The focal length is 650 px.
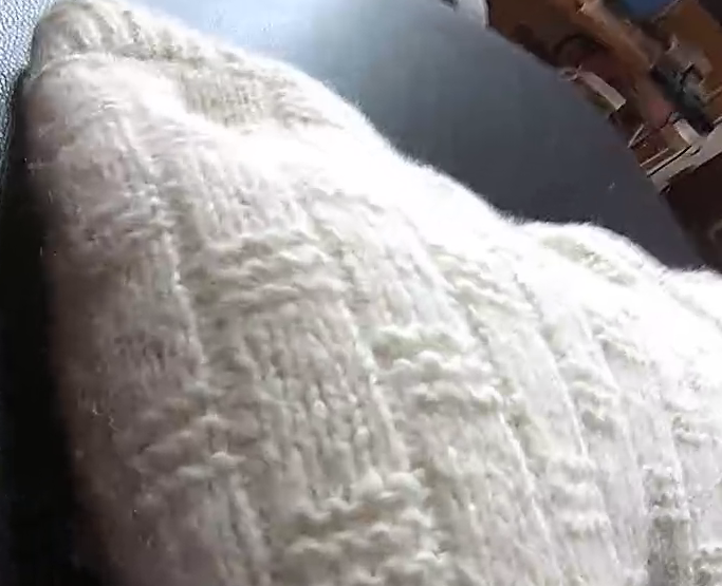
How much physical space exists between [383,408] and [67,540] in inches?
3.06

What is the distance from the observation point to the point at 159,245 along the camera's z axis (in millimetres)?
96

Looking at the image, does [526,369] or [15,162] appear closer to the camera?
[526,369]

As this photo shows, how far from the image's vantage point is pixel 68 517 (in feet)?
0.402

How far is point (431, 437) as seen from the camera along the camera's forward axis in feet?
0.304

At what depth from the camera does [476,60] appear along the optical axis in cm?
47.8

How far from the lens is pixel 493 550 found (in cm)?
8.7

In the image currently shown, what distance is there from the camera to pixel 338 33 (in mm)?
342

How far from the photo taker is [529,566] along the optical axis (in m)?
0.089

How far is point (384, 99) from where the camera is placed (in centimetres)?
33.0

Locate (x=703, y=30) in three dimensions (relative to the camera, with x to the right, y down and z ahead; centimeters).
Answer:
(114.1, -99.6, 195.8)

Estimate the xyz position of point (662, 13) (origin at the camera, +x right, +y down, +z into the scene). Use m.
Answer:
(0.957, -0.999, 1.908)

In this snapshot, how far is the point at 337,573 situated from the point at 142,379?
0.129 ft

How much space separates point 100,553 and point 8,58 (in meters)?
0.168

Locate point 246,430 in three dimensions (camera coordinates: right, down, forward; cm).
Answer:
(-1.6, 1.8, 8.7)

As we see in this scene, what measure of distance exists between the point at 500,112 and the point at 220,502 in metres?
0.410

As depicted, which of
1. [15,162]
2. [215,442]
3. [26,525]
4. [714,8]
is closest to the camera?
[215,442]

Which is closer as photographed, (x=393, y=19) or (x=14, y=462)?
(x=14, y=462)

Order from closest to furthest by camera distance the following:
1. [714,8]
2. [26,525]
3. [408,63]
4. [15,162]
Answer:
[26,525] → [15,162] → [408,63] → [714,8]

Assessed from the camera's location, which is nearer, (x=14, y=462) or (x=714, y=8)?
(x=14, y=462)

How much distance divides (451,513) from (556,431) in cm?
2.7

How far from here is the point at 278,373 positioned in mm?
91

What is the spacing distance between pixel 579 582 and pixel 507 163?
337 millimetres
